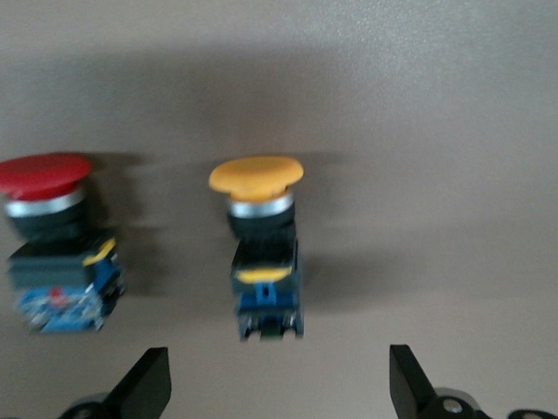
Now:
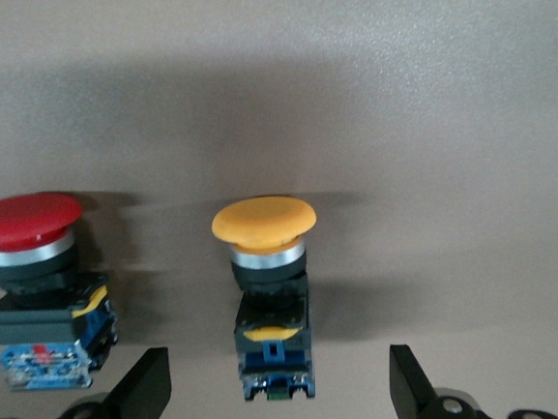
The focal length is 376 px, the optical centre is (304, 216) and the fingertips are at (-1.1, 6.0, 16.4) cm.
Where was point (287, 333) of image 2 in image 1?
[278, 275]
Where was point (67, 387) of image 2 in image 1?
[79, 331]
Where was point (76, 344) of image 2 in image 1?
[88, 289]
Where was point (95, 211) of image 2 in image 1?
[102, 170]
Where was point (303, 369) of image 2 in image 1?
[292, 308]
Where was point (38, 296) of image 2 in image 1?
[53, 244]
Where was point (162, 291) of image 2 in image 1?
[165, 246]
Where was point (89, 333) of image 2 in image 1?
[99, 281]
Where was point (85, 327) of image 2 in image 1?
[95, 275]
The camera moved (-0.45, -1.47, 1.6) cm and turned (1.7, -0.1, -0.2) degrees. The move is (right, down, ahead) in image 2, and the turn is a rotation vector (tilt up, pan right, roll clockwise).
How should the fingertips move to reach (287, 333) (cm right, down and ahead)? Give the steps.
Same point in image 1: (278, 275)
Lens distortion: small
Corrected for the turn = (278, 275) rotated by (-1.7, 0.1, 0.2) degrees = (278, 286)
Parallax in y = 286 - 333 = -47 px
Pixels from centre = 286 - 216 = 70 px
Depth = (focal length * move down - pixels from centre * move ahead) / parallax = (376 * (-1.47) - 70 * 1.6) / (-47) = (-552.72 - 112) / (-47) = -664.72 / (-47) = 14.1 cm
Right of the camera = (x - centre x) * depth / focal length = (287 - 304) * 14.1 / 376 = -0.6 cm
Down from the camera = (y - centre y) * depth / focal length = (333 - 216) * 14.1 / 376 = 4.4 cm
Offset = (right, down, depth) - fingertips = (-0.6, 4.4, 14.1) - (-1.1, 6.0, 16.4) = (0.5, -1.6, -2.3) cm
If I closed now, would that point be between the fingertips? no
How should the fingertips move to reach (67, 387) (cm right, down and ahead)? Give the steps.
Same point in image 1: (79, 331)
Lens distortion: small
Corrected for the turn = (79, 331) rotated by (-1.7, 0.1, 0.2) degrees = (77, 342)
Parallax in y = 342 - 387 = -45 px
Pixels from centre = 342 - 216 = 126 px
Depth = (focal length * move down - pixels from centre * move ahead) / parallax = (376 * (-1.47) - 126 * 1.6) / (-45) = (-552.72 - 201.6) / (-45) = -754.32 / (-45) = 16.8 cm
Right of the camera ≈ -10.7 cm
Down from the camera ≈ 7.8 cm
Offset = (right, down, depth) - fingertips = (-10.7, 7.8, 16.8) - (-1.1, 6.0, 16.4) = (-9.6, 1.8, 0.4) cm
If I closed now, would that point be between the fingertips? no
